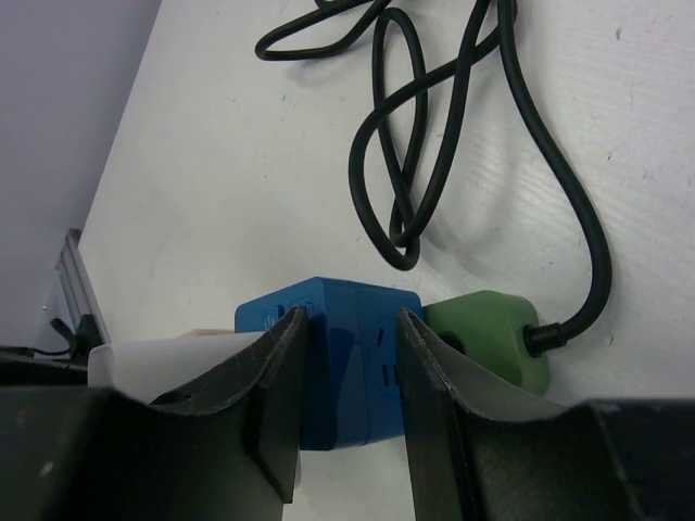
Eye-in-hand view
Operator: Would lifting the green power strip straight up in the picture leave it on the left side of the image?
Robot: no
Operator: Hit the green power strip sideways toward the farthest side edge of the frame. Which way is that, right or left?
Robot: left
